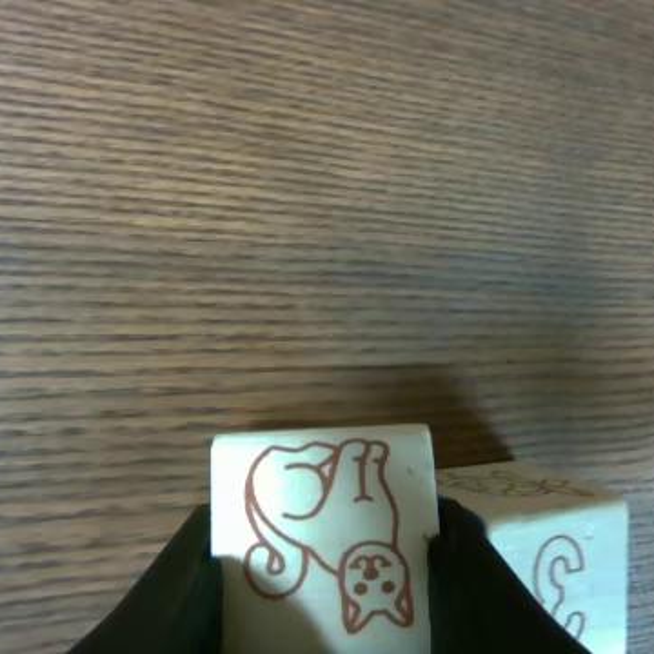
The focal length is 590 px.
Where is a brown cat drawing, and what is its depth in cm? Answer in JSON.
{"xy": [318, 496], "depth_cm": 7.8}
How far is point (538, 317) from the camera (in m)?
0.133
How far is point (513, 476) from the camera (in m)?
0.117
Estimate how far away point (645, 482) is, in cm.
14.5
